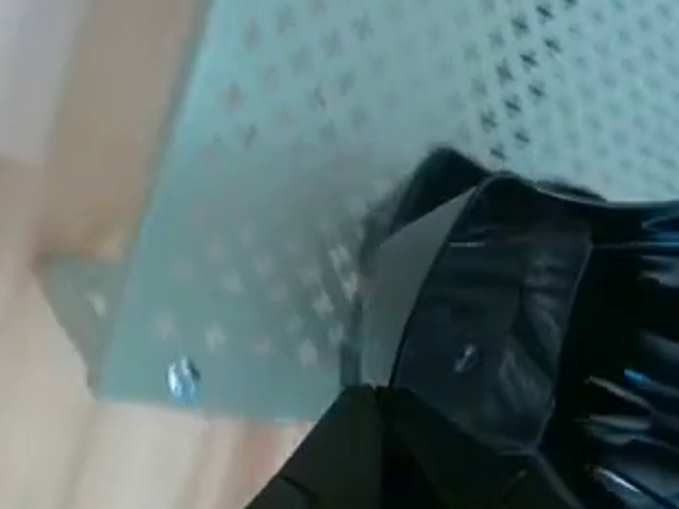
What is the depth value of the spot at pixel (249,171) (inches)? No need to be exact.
8 inches.
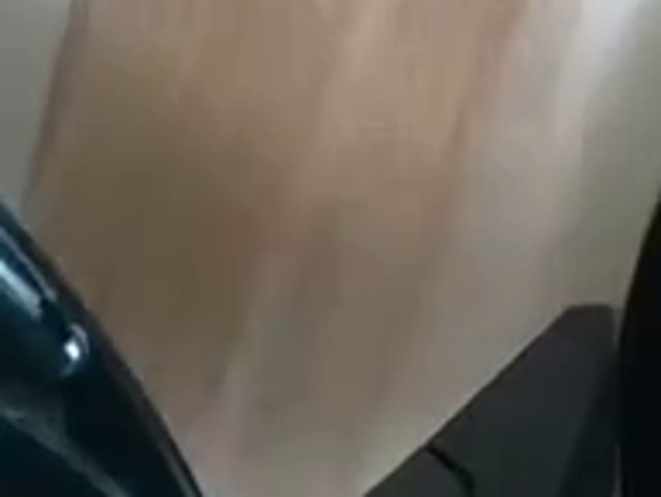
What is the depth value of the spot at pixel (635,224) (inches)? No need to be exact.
4 inches.
